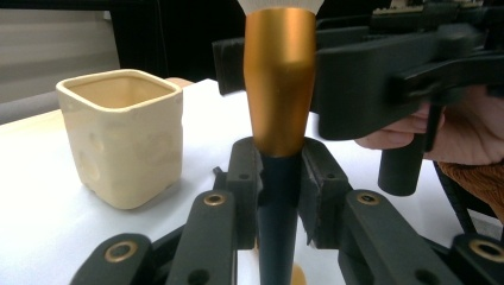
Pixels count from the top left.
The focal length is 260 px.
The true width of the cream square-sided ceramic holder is 95 mm.
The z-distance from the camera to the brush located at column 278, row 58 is 66 mm.
